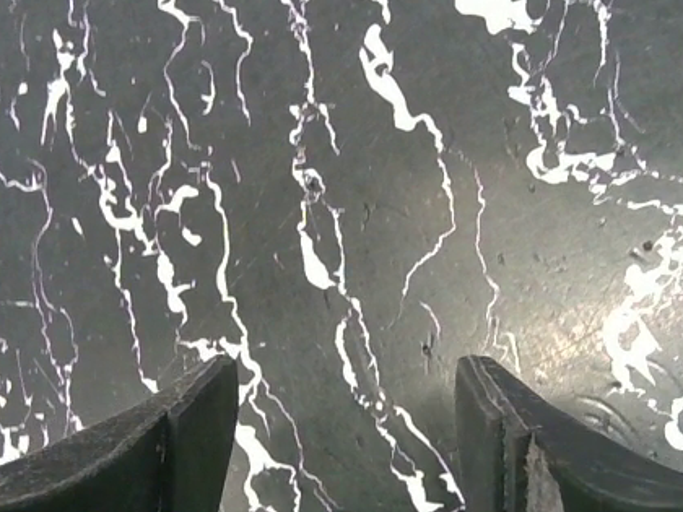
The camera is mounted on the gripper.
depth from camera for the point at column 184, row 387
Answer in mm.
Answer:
116 mm
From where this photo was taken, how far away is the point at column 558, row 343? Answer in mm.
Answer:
220 mm
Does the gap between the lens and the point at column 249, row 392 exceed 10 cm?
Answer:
yep
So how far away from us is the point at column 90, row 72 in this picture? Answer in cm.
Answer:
34.4 cm
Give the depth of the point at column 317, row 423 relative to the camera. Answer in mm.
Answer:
250 mm
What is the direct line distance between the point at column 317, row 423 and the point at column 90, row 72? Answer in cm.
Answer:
22.2 cm
